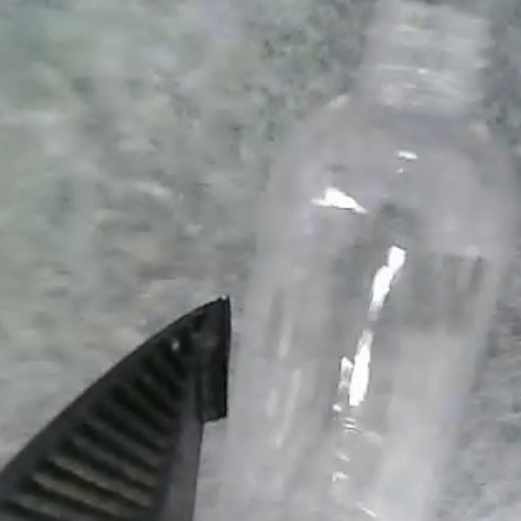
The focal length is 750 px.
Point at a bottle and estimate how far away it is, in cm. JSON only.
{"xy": [388, 217], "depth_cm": 13.8}
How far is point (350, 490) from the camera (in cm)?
15.7
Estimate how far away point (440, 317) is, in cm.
15.0
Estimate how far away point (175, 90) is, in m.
0.136
